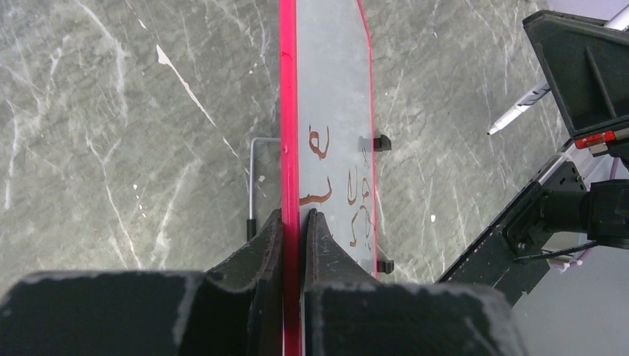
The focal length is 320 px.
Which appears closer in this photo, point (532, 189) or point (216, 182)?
point (216, 182)

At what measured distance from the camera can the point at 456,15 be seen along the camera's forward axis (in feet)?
1.56

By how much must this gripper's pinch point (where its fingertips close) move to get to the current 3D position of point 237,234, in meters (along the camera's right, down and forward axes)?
(-0.077, 0.042, 0.201)

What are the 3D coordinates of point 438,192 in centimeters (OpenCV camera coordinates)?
(17.6, 1.8, 44.9)

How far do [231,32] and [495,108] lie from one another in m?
0.41

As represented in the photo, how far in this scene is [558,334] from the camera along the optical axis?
520mm

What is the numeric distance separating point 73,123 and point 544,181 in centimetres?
64.6

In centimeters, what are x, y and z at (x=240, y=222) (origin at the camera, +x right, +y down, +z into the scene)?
(-8.0, 4.7, 35.2)

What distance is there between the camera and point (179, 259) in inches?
12.92

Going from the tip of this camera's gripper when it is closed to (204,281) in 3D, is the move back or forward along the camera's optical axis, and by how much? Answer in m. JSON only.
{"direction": "back", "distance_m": 0.108}

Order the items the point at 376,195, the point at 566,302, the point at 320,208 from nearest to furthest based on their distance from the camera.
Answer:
the point at 320,208 → the point at 376,195 → the point at 566,302

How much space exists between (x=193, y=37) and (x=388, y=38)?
24.9 centimetres

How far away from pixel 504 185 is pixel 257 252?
511mm

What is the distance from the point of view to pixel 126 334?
0.03 meters

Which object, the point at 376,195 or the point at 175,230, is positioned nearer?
the point at 175,230

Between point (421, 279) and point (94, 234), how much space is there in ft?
1.27

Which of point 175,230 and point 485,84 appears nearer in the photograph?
point 175,230

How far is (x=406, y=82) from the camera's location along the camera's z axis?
439mm

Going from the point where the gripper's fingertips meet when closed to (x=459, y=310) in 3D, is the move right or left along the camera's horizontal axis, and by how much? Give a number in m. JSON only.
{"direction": "right", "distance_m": 0.021}

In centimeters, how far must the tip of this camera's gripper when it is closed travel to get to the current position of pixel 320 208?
1.2

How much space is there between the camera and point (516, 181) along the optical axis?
0.51 meters

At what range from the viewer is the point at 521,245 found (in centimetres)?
48.2

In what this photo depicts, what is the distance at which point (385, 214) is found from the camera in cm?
41.6

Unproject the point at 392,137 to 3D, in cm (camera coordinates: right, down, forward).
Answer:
(10.4, -5.6, 42.6)

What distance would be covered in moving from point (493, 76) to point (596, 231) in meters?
0.26

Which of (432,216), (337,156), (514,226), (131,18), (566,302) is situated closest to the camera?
(337,156)

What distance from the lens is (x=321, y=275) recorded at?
7.7cm
